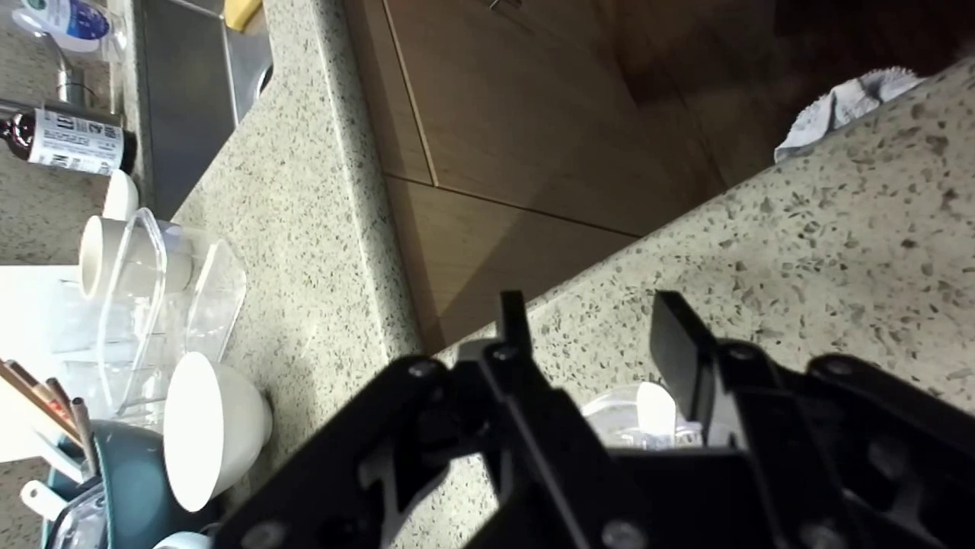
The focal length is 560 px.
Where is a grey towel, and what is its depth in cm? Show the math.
Position in the image: (841, 106)
Edges: (786, 136), (906, 69)
Size in pixels = sqrt((906 - 786)**2 + (136 - 69)**2) = 137 px
Physical size ~ 6.9 cm
Depth = focal length * physical size / size in pixels = 560 * 6.9 / 137 = 28.2 cm
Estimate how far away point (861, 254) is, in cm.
20.3
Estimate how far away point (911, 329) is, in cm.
19.1
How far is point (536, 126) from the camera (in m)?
0.75
